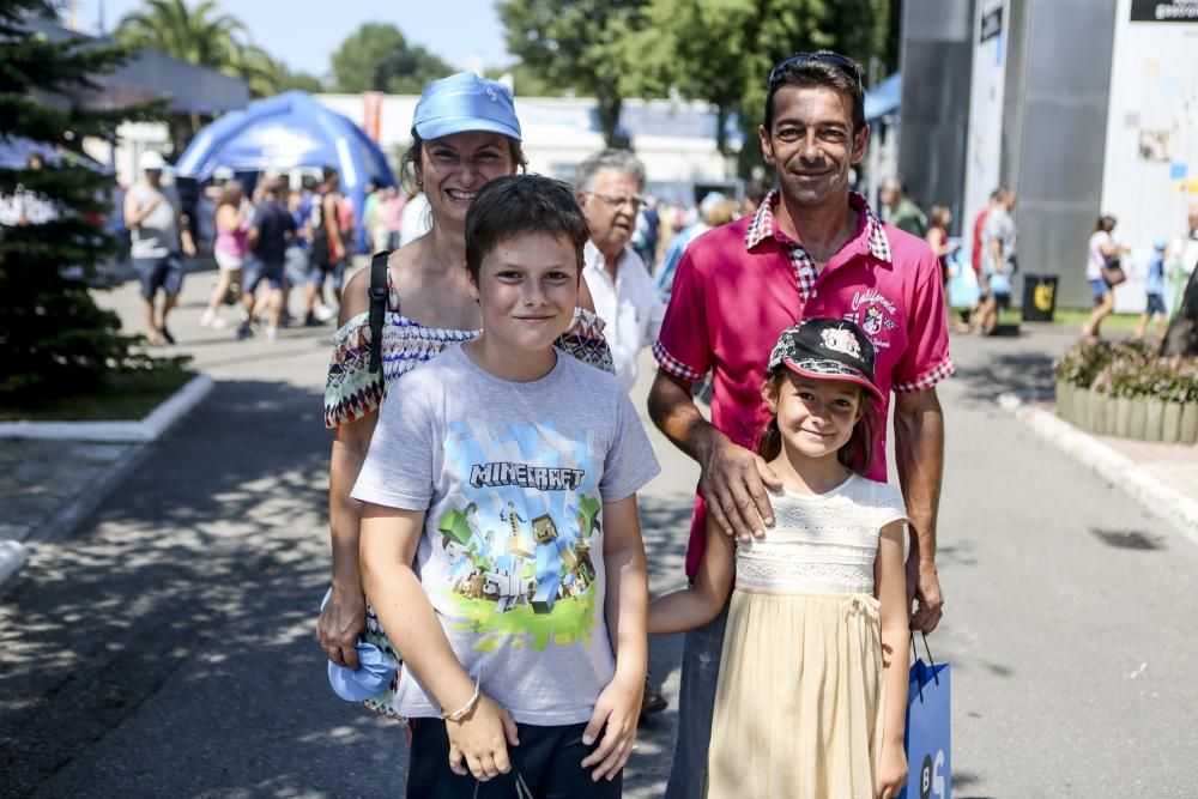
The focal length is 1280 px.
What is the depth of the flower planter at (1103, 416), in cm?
1039.1
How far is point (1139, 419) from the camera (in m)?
10.219
